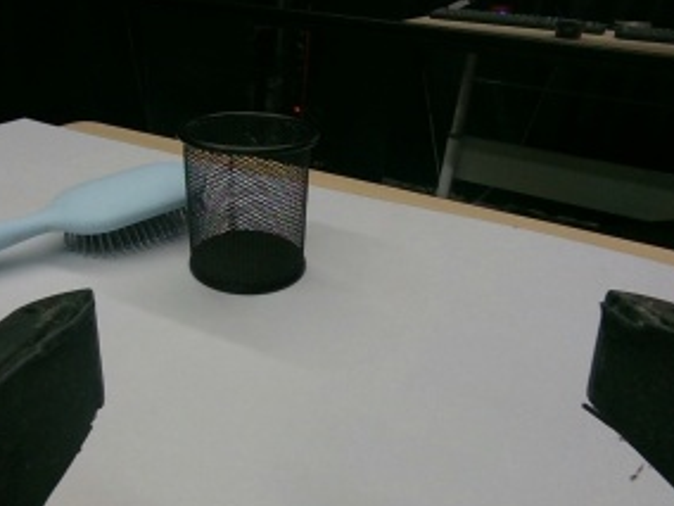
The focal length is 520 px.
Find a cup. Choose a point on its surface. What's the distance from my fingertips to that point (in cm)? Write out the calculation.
Where the fingertips would meet: at (341, 304), depth ≈ 11.2 cm
Cup: at (248, 150), depth ≈ 28.9 cm
Forward = object depth − fingertip depth = 28.9 − 11.2 = 17.7 cm
Right of the fingertips ≈ -3.8 cm
Down from the fingertips ≈ -7.5 cm
Distance = √(forward² + right² + down²) = √(17.7² + (-3.8)² + (-7.5)²) = 19.6 cm
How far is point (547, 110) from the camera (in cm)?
173.4
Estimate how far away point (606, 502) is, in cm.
22.2
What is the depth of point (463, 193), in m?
1.965
